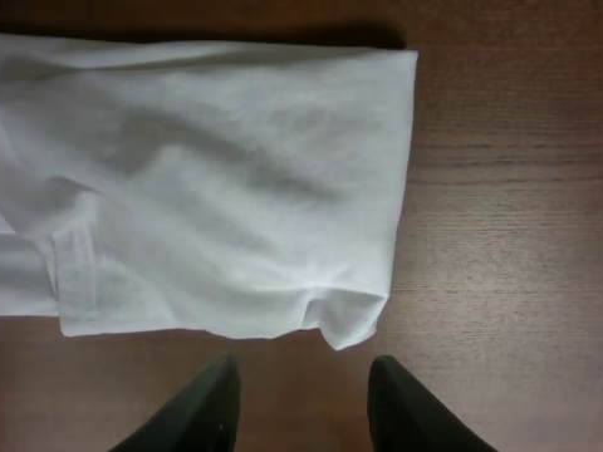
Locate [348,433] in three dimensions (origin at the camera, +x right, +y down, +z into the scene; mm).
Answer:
(36, 159, 311)

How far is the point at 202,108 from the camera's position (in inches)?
7.69

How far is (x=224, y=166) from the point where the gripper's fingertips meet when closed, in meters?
0.130

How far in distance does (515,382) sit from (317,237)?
0.196 m

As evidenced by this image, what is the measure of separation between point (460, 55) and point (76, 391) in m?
0.323

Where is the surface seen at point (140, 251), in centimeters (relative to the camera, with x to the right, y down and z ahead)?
(-8.6, 1.4, 21.8)

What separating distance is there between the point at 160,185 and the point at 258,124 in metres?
0.056

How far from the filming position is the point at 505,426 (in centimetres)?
30.9

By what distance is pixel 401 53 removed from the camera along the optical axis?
0.188 metres

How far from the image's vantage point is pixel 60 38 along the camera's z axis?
0.190 metres

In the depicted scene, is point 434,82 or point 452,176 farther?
point 452,176

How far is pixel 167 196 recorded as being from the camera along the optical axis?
202mm

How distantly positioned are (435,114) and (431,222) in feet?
0.200

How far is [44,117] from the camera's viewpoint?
194 millimetres

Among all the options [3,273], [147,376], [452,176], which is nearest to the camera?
[452,176]

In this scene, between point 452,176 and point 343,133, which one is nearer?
point 343,133

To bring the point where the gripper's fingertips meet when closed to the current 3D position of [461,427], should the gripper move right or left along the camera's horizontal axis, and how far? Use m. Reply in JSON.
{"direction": "right", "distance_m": 0.024}

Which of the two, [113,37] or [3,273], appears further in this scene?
[3,273]

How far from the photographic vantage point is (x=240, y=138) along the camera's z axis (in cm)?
20.1

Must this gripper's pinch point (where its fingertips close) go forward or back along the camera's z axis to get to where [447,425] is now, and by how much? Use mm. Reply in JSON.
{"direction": "back", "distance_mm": 34}

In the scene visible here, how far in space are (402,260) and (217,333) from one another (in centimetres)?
11.8

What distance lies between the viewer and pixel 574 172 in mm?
220

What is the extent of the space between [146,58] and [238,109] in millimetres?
49

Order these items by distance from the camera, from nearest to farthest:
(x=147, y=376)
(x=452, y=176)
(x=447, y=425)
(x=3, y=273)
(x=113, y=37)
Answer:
1. (x=447, y=425)
2. (x=113, y=37)
3. (x=452, y=176)
4. (x=3, y=273)
5. (x=147, y=376)

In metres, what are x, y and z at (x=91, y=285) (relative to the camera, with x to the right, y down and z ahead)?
(-0.118, 0.033, 0.227)

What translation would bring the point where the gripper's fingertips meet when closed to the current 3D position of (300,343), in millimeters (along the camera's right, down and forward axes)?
(0, 44, 176)

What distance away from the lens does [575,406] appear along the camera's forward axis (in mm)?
300
